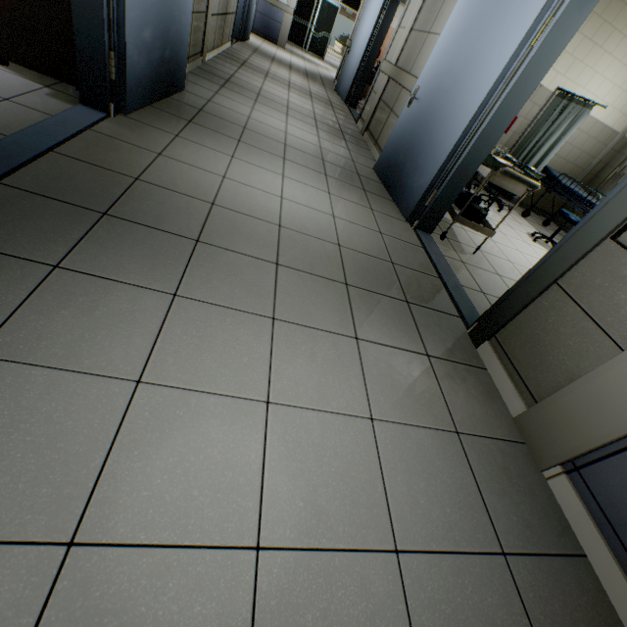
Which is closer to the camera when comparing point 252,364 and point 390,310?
point 252,364

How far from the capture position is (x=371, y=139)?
18.0 feet

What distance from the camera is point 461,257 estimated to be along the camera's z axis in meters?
3.42

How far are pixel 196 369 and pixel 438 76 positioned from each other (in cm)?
391

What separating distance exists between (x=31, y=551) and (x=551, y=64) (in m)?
3.99

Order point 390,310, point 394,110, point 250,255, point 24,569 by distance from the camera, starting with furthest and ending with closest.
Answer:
1. point 394,110
2. point 390,310
3. point 250,255
4. point 24,569

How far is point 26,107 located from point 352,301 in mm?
2669

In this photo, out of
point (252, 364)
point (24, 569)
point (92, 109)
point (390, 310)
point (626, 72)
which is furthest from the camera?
point (626, 72)

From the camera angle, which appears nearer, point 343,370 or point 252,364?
point 252,364

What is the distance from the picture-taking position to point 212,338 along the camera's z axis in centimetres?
144

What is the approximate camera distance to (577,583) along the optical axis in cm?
128

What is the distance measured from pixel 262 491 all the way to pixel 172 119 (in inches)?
135

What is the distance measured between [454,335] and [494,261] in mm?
2048

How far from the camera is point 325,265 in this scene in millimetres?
2246

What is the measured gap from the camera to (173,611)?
0.81 meters

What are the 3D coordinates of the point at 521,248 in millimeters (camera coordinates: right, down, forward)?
(3076, -963, 4633)

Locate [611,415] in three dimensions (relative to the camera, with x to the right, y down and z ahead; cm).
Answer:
(134, 46, 141)

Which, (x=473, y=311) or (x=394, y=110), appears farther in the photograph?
(x=394, y=110)

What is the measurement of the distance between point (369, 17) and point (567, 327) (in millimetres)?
8726

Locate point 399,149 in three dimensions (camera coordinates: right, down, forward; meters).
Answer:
(1.06, -2.02, 3.86)

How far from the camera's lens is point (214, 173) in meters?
2.59

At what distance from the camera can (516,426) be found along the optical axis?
71.2 inches

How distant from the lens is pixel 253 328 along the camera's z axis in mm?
1577
